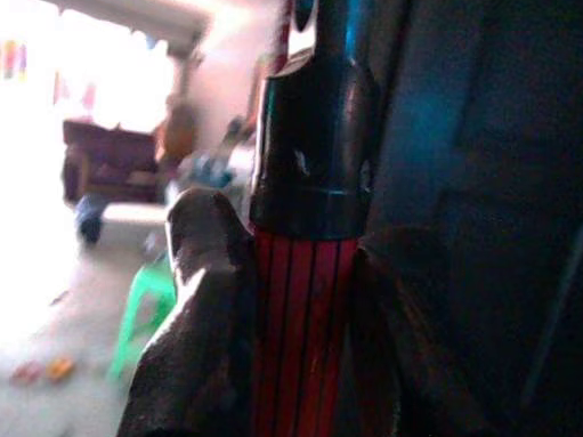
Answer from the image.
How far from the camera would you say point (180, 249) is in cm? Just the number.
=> 8.7
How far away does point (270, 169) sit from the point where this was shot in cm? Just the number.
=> 8.1
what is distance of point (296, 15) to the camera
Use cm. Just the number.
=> 8.1
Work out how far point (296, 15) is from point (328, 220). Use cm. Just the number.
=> 3.6
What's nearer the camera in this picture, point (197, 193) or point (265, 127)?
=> point (265, 127)
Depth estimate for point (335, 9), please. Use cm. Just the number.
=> 7.7
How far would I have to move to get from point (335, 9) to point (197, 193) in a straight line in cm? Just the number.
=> 4.9
